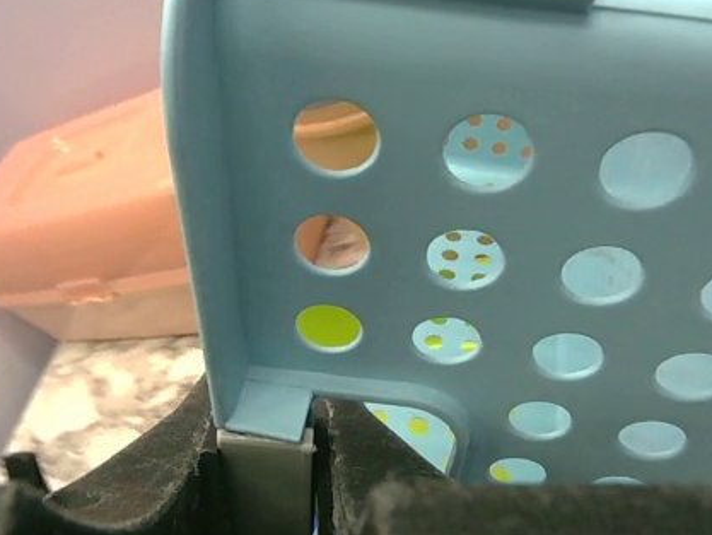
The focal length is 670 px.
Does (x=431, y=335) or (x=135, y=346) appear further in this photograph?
(x=135, y=346)

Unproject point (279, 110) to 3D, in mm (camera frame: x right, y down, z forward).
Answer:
(-9, -19, 81)

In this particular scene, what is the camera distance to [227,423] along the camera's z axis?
0.102 meters

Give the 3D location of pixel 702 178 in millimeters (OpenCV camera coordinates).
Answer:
(41, -10, 82)

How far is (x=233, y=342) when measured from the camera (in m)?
0.103

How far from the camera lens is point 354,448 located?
0.091 meters

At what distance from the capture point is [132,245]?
25.32 inches

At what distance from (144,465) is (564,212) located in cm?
6.2

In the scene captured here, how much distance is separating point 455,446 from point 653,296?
44 mm

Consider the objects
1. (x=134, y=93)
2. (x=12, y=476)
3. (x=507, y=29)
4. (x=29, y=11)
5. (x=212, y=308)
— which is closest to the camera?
(x=507, y=29)

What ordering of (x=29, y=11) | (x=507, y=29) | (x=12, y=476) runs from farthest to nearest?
(x=29, y=11)
(x=12, y=476)
(x=507, y=29)

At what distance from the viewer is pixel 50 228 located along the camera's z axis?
67.5 centimetres

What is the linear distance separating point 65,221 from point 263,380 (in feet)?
2.024

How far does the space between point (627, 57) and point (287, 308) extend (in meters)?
0.057

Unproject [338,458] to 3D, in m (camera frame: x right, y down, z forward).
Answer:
(-0.002, 0.025, 0.088)

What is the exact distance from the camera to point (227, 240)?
0.094 meters

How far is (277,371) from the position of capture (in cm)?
11.2

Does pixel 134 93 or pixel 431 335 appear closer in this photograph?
pixel 431 335

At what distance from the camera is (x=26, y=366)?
893 mm

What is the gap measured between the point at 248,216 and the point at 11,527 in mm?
61

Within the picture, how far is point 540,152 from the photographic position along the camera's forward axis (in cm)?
8.1

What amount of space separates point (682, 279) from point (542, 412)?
1.48 inches

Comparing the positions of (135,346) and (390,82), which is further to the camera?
(135,346)
